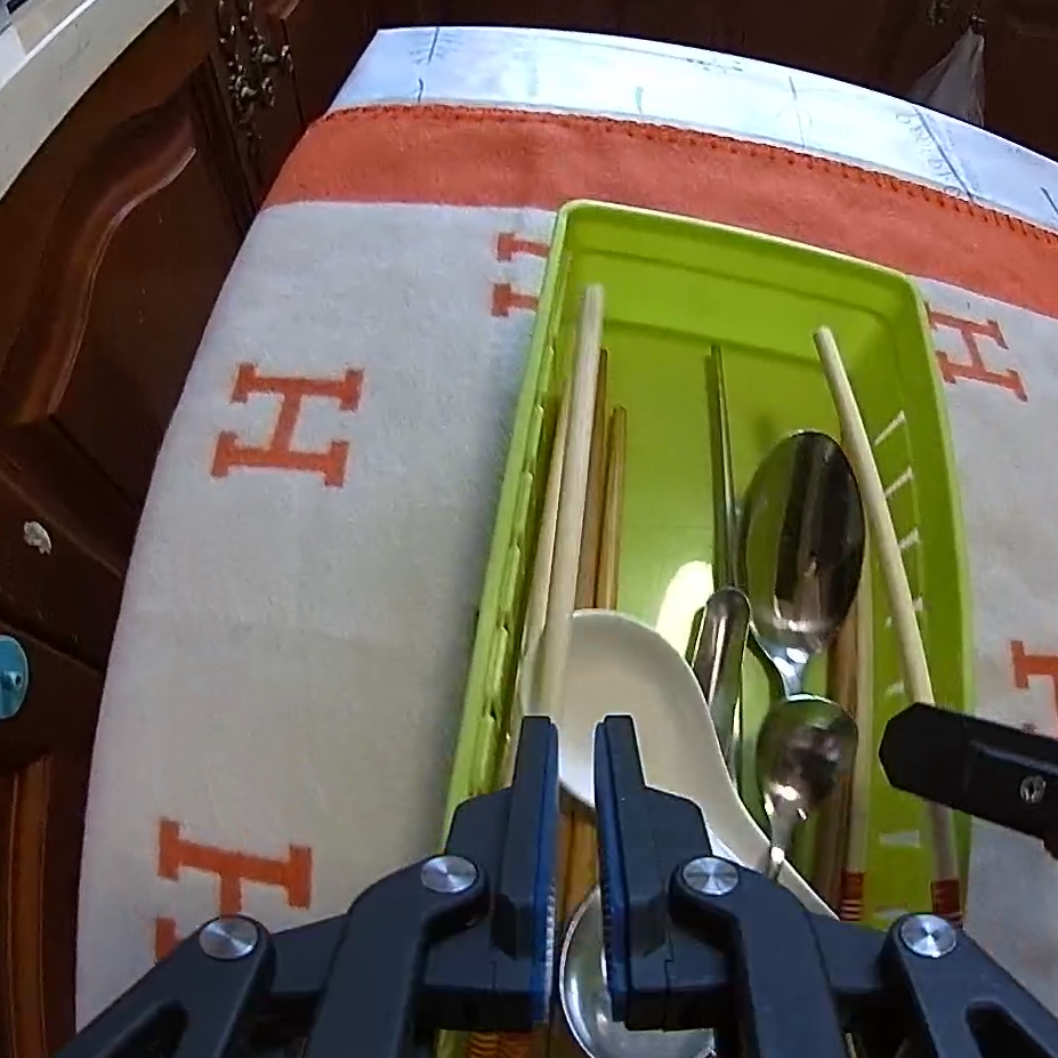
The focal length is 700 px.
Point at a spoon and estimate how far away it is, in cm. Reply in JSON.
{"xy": [804, 513], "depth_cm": 18.0}
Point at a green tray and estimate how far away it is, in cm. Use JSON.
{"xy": [683, 285], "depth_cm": 21.3}
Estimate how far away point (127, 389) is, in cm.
33.4
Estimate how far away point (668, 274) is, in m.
0.210
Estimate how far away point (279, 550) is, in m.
0.195
